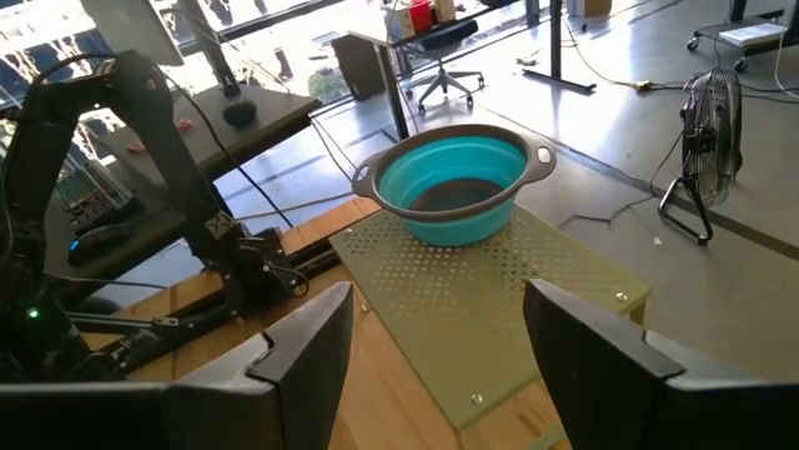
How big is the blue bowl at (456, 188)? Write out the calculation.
Real span ~ 20.3 cm
Edges: (353, 185), (522, 185)
Span in the image = 522 - 353 = 169 px
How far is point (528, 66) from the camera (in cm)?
352.1
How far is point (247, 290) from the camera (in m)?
0.704
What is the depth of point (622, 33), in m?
3.656
